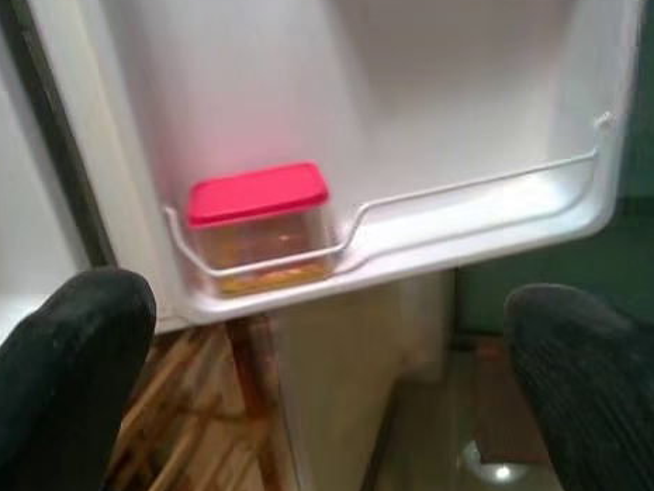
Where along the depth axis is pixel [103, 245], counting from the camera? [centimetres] Estimated at 45.9 cm.
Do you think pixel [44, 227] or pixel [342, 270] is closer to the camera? Pixel [342, 270], by the look of it.
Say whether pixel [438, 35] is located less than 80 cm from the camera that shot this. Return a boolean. true
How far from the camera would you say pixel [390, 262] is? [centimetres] Maybe 41.1 cm.
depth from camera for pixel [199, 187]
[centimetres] 40.6 cm from the camera.
